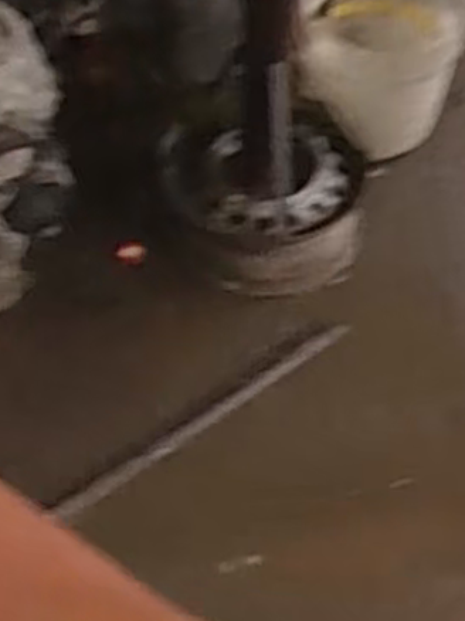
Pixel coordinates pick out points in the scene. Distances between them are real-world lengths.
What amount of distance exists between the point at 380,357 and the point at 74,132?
2.478 feet

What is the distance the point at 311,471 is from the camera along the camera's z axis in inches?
73.54

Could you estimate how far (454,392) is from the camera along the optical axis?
1902 millimetres

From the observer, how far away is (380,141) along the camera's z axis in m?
2.133

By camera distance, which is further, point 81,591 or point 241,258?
point 241,258

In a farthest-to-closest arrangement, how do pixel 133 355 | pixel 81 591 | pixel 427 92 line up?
pixel 427 92 → pixel 133 355 → pixel 81 591

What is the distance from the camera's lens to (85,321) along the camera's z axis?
1849 mm

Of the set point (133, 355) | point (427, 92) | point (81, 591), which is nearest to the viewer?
point (81, 591)

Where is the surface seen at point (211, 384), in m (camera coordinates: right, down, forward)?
(-0.036, 0.128, 1.801)

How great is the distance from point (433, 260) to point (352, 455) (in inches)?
16.16

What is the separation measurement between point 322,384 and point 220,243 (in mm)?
331

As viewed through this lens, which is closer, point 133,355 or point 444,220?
point 133,355

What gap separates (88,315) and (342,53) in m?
0.679

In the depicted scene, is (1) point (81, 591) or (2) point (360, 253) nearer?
(1) point (81, 591)

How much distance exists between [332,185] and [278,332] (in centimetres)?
29.9

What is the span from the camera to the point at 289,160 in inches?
77.92

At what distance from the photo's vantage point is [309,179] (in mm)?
1964

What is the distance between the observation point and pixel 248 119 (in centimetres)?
198.0

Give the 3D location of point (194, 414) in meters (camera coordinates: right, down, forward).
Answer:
(-0.065, 0.178, 1.780)

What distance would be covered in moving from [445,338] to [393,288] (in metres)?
0.136

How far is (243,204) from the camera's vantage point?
73.53 inches

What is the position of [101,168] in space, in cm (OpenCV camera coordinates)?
(-26.7, -28.9, 211.7)

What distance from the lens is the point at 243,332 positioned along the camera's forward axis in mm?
1869
